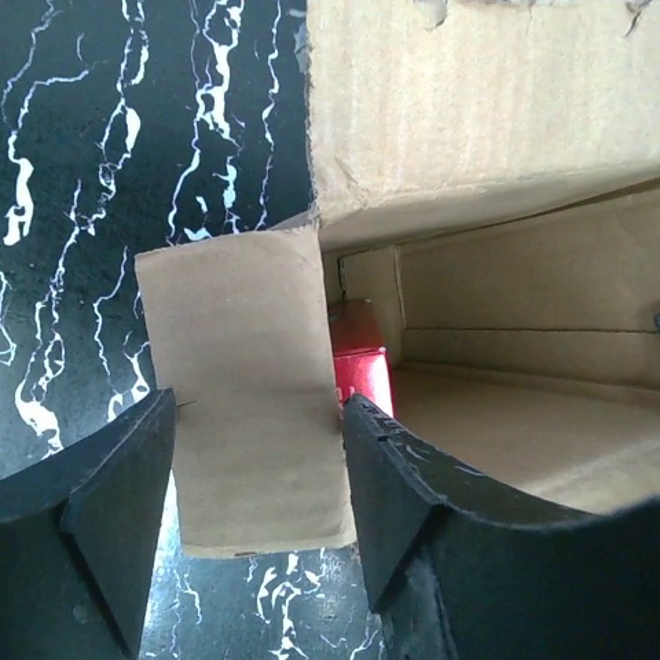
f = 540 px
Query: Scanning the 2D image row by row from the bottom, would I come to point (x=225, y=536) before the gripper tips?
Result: yes
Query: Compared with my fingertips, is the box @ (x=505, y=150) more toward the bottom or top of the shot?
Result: top
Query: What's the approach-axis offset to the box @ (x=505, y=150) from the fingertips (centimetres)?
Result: 6.2
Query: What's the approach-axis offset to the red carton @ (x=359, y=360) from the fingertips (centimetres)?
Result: 2.5
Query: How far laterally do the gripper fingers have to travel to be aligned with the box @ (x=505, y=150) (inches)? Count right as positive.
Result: +2.9
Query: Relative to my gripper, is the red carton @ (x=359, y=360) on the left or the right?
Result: right
